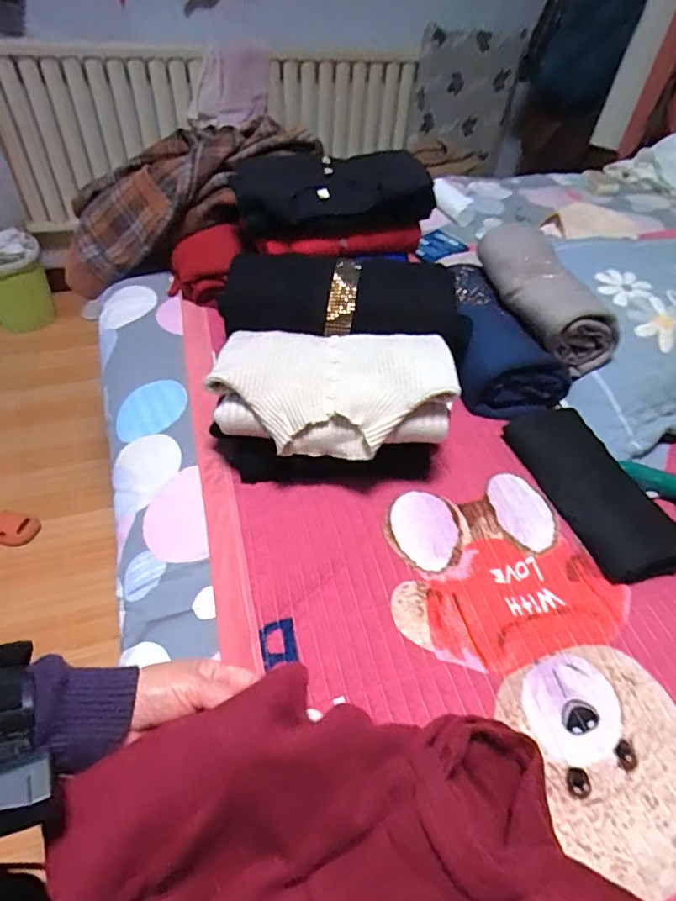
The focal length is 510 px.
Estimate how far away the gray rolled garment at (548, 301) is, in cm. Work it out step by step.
Endpoints: (490, 230), (606, 364)
Physical size: about 25.5 cm
Size in the image = sqrt((606 - 490)^2 + (364 - 230)^2) = 177 px
Depth = focal length * physical size / size in the image = 510 * 25.5 / 177 = 73.5 cm
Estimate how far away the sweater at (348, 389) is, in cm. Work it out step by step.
Endpoints: (206, 386), (460, 391)
Physical size: about 28.4 cm
Size in the image = sqrt((460 - 206)^2 + (391 - 386)^2) = 254 px
Depth = focal length * physical size / size in the image = 510 * 28.4 / 254 = 57.0 cm
